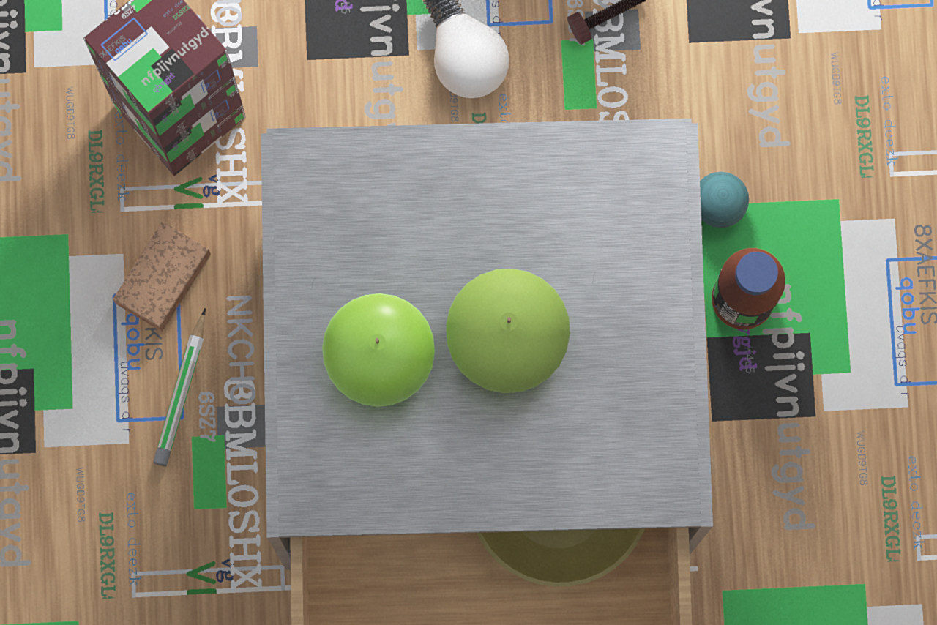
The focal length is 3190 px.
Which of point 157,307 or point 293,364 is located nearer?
point 293,364

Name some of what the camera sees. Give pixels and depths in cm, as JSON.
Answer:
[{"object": "bolt", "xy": [594, 20], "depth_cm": 245.3}, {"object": "pencil", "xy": [180, 394], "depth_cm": 241.0}]

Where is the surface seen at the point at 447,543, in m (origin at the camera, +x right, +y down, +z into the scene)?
(-0.015, 0.164, 2.269)

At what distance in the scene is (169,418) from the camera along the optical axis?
240.7cm

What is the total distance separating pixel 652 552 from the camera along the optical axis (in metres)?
2.269

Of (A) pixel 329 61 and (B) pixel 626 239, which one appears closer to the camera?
(B) pixel 626 239

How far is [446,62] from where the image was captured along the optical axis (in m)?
2.413

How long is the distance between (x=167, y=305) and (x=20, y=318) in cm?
11.6

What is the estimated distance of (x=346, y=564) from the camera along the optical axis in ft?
7.435

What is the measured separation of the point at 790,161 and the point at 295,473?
0.520 meters

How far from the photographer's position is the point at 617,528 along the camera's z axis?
215.8 cm

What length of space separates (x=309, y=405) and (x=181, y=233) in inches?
11.83

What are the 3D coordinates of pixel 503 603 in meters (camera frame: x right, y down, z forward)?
(0.025, 0.206, 2.262)

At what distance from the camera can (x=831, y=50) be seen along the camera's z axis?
2467mm

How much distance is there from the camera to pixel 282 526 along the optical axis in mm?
2152

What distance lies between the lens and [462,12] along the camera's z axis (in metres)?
2.439
